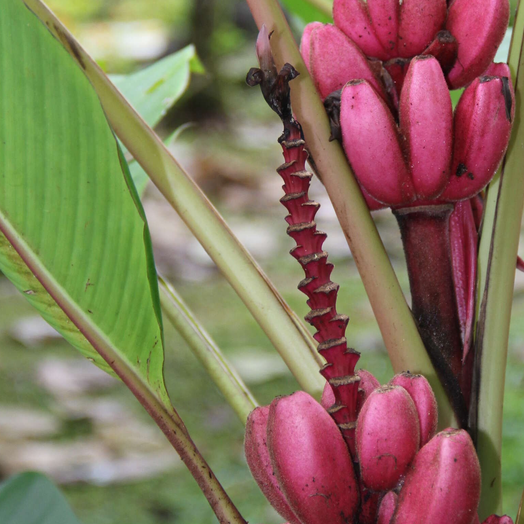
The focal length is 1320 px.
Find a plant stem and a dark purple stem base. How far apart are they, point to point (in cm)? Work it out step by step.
Plant stem: at (519, 139), depth ~ 68.7 cm
Dark purple stem base: at (436, 295), depth ~ 67.2 cm
Offset across the image ~ 9.1 cm
Depth offset = 68.7 - 67.2 = 1.5 cm
Distance = sqrt(offset across the image**2 + depth offset**2) = sqrt(9.1**2 + 1.5**2) = 9.2 cm
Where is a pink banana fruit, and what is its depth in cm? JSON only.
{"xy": [433, 508], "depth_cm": 57.5}
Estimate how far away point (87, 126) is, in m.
0.625
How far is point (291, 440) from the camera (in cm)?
58.1
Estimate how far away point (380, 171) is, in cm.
63.4
